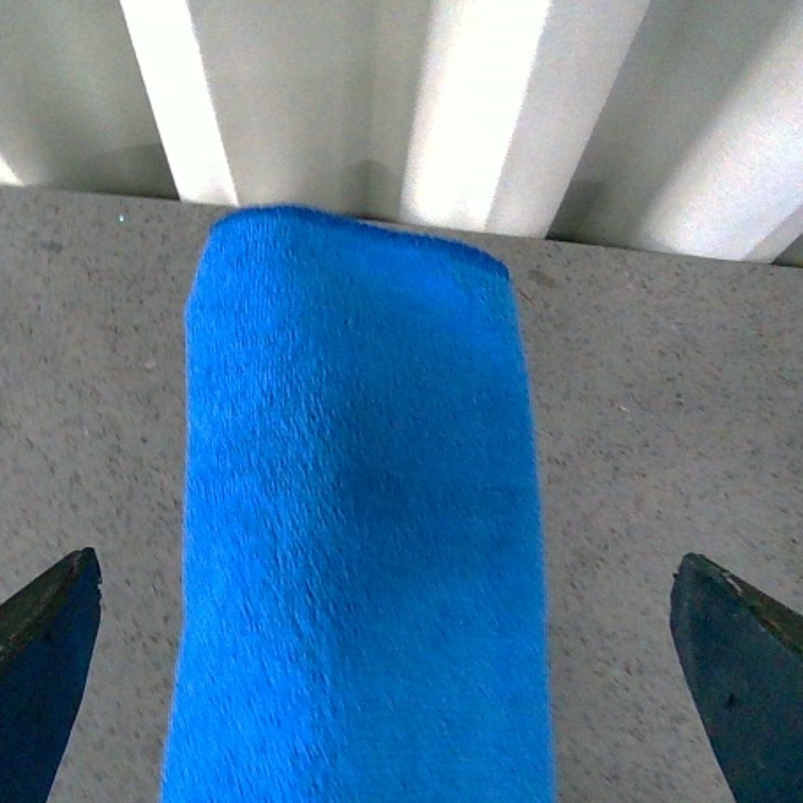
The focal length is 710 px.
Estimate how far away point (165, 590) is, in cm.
33.2
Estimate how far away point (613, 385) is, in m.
0.369
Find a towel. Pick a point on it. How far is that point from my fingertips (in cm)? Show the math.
Where the fingertips would meet: at (376, 581), depth ≈ 10.2 cm
Towel: at (360, 703), depth ≈ 17.5 cm
Forward = object depth - fingertip depth = 17.5 - 10.2 = 7.3 cm
Right of the fingertips ≈ 0.3 cm
Down from the fingertips ≈ 4.6 cm
Straight-line distance = √(forward² + right² + down²) = √(7.3² + 0.3² + 4.6²) = 8.6 cm
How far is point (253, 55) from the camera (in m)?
0.318
